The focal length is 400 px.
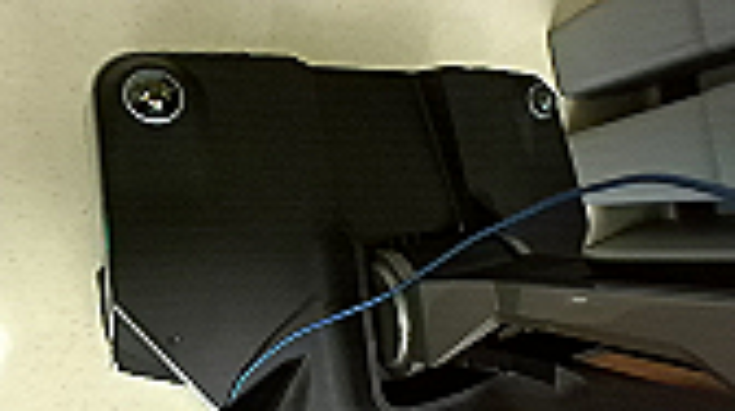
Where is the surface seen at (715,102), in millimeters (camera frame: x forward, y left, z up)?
(779, -685, 203)

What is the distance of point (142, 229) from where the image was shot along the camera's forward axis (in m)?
0.39

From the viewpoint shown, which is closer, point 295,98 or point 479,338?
point 479,338

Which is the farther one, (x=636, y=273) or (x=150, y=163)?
(x=150, y=163)

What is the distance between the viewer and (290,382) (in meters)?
0.11

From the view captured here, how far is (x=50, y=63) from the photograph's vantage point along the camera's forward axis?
61.0 centimetres

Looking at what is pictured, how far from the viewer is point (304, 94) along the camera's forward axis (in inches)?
18.22

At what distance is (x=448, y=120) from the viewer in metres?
0.55

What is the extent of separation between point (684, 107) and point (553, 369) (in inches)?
31.63

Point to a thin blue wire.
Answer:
(492, 229)

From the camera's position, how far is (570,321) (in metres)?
0.25

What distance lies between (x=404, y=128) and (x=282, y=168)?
0.20m

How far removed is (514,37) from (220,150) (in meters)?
0.91

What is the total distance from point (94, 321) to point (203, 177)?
1.202 feet

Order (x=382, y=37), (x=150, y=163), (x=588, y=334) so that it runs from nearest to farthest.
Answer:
1. (x=588, y=334)
2. (x=150, y=163)
3. (x=382, y=37)

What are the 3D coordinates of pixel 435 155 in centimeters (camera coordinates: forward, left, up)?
(56.4, -9.7, 7.2)

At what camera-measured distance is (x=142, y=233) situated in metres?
0.39

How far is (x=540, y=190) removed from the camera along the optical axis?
594mm
